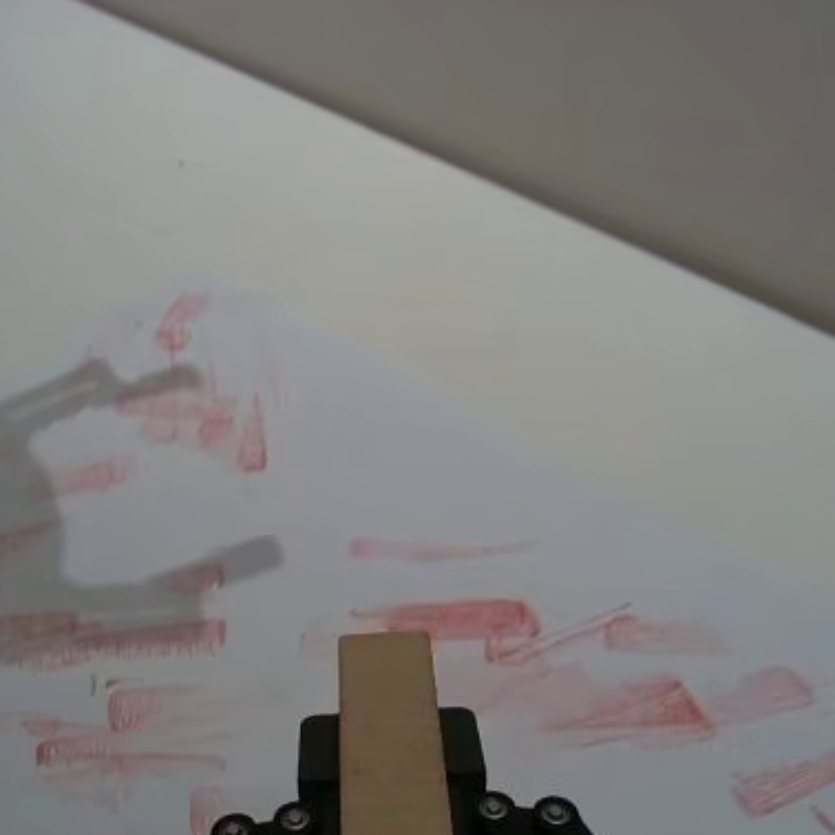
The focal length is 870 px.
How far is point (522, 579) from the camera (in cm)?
25.2
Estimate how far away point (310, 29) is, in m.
0.419
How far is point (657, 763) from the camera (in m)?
0.217
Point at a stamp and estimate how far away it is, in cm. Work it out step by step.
Position in the image: (389, 763)
Opposite edges: (338, 776), (444, 772)
Span in pixels = √((444 - 338)² + (776 - 772)²) = 106 px
Real span ≈ 1.8 cm
Distance from the camera = focal length · real span / span in pixels = 870 · 1.8 / 106 = 14.8 cm
